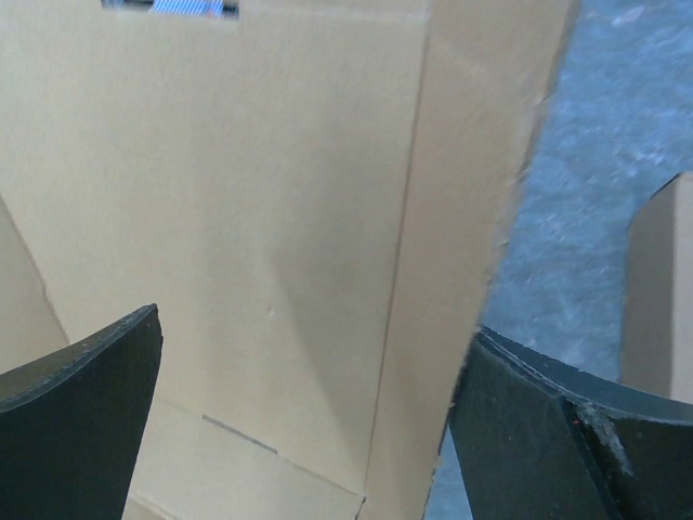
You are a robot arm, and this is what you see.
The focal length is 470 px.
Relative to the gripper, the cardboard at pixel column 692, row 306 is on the right.
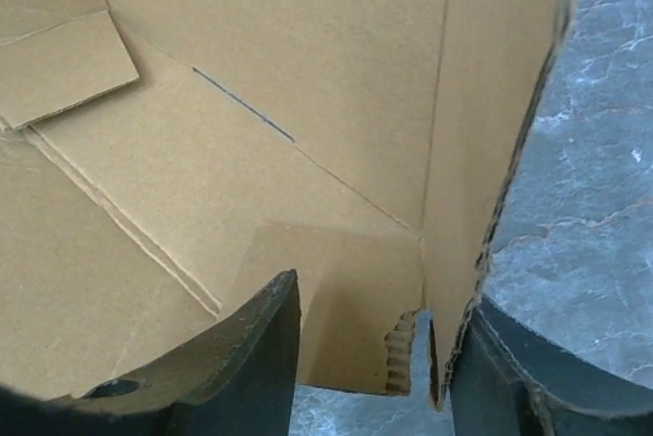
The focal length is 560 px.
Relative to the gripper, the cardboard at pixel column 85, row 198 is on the left.
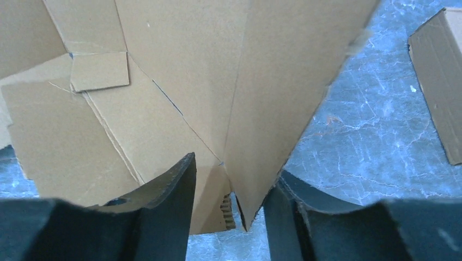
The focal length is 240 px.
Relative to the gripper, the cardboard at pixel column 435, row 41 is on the right.
